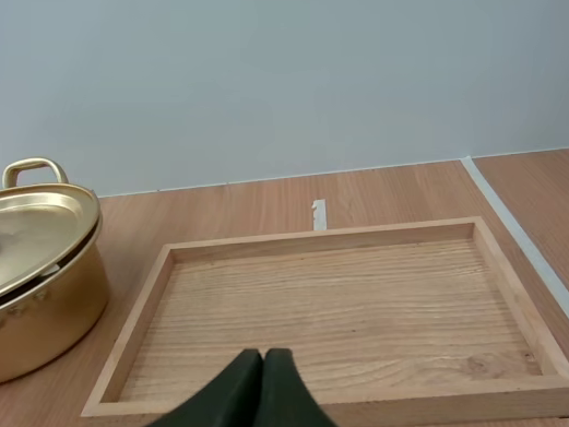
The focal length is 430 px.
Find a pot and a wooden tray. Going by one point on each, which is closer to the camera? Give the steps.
Pot: at (21, 286), depth ≈ 24.7 cm
Wooden tray: at (331, 402), depth ≈ 21.6 cm
Compare the depths: 21.6 < 24.7
Answer: wooden tray
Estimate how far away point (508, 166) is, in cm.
44.3
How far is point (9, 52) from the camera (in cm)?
39.5
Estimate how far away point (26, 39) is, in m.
0.387
